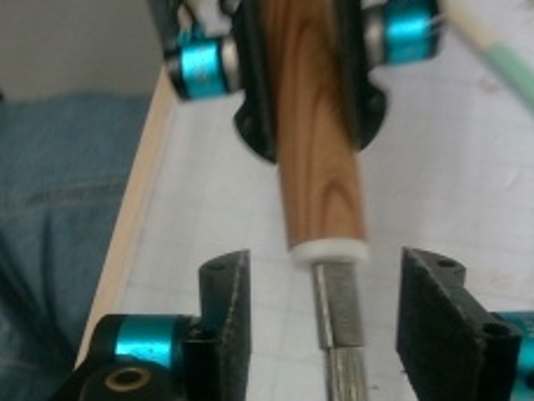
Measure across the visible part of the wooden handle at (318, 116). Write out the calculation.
True size ≈ 1.6 cm
Opposite edges: (278, 121), (343, 113)
Size in the image = √((343 - 278)² + (121 - 113)²) = 65 px
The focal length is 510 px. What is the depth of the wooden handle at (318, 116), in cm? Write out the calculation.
Distance from the camera = focal length · true size / size in the image = 510 · 1.6 / 65 = 12.6 cm
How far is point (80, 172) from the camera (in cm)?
31.9
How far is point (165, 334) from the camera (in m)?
0.081
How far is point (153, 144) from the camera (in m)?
0.240
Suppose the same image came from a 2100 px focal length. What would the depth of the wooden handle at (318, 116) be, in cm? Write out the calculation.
Distance from the camera = focal length · true size / size in the image = 2100 · 1.6 / 65 = 51.7 cm
